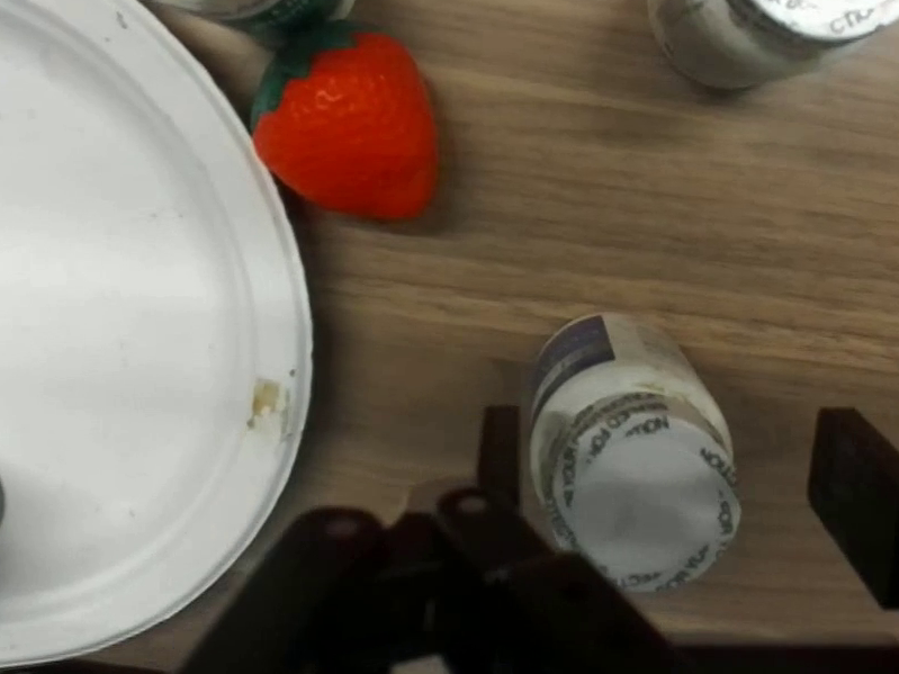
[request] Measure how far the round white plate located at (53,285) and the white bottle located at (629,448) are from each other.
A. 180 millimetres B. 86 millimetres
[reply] A.
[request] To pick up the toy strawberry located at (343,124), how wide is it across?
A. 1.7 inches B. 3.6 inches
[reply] A.
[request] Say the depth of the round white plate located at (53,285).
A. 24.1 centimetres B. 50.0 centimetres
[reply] A.
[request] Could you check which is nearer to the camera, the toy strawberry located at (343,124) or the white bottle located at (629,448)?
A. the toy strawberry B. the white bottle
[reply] B.
